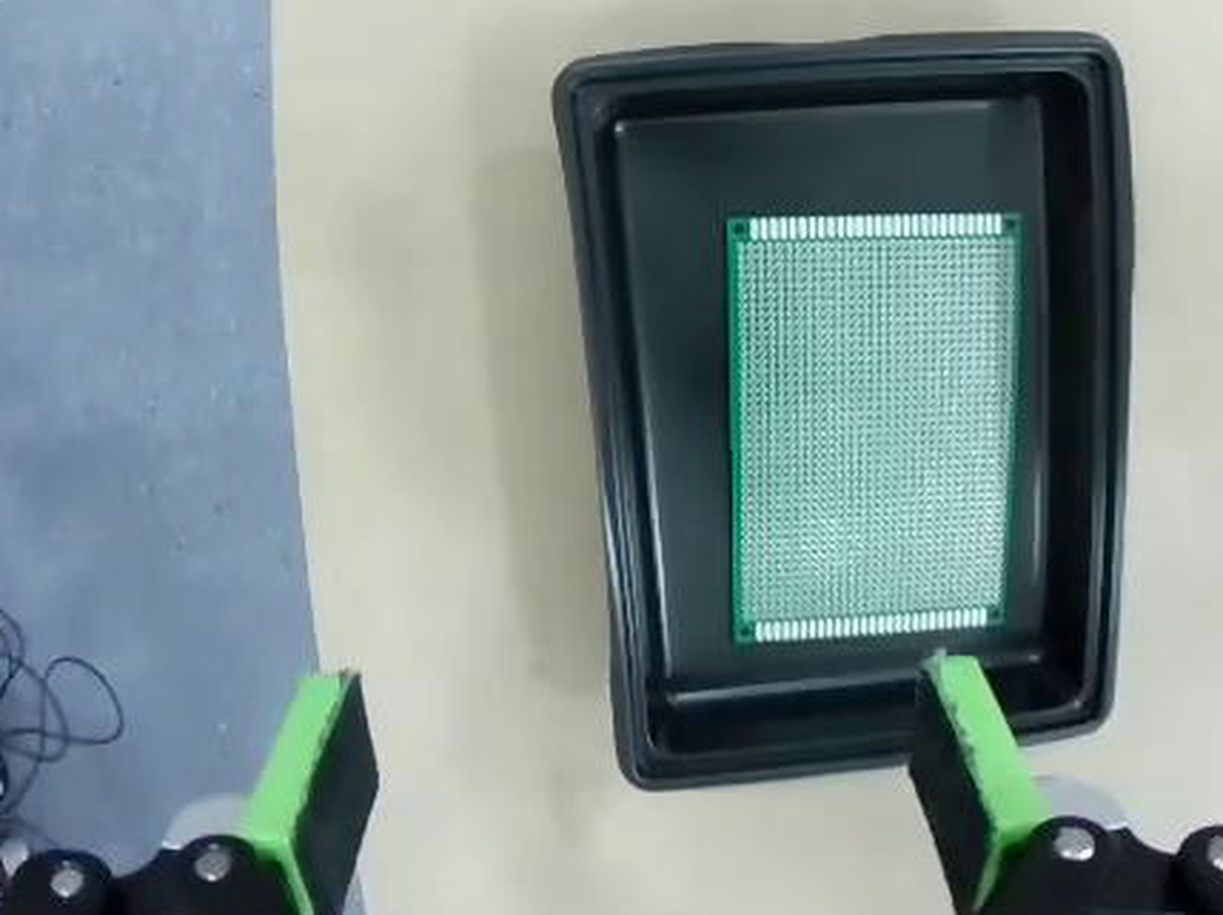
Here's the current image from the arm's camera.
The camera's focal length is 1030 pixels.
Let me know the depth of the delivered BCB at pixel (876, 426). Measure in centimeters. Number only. 27.1
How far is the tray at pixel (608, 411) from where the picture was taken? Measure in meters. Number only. 0.241
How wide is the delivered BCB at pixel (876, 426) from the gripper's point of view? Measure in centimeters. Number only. 8.0
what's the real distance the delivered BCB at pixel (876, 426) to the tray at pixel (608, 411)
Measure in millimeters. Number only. 77
